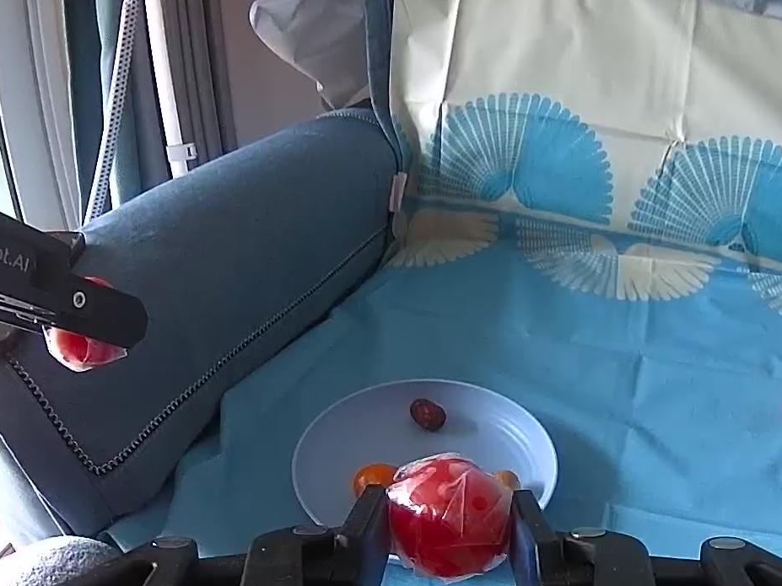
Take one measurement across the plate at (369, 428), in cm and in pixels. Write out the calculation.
Actual size ~ 19.5 cm
Opposite edges: (292, 460), (549, 437)
Size in the image = sqrt((549 - 292)**2 + (460 - 437)**2) = 258 px
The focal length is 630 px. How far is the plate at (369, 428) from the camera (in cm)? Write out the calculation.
Depth = focal length * actual size / size in the image = 630 * 19.5 / 258 = 47.6 cm
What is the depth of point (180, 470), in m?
0.46
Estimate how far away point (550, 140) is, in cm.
76.3
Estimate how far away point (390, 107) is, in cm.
82.2
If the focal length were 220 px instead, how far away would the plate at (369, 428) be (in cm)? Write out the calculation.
Depth = focal length * actual size / size in the image = 220 * 19.5 / 258 = 16.6 cm
